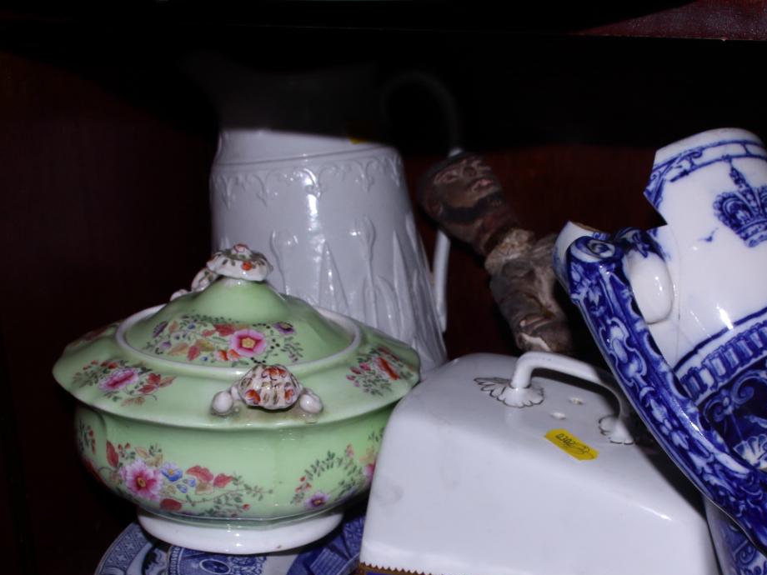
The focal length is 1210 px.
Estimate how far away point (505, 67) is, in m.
0.768
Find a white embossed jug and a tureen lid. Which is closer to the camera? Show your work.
White embossed jug: at (320, 197), depth ≈ 71.1 cm
Tureen lid: at (237, 320), depth ≈ 64.2 cm
Compare the depths: 64.2 < 71.1
Closer to the camera: tureen lid
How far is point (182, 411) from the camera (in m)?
0.605
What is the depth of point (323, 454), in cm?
63.9
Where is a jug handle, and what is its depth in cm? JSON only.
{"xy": [667, 397], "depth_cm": 53.6}
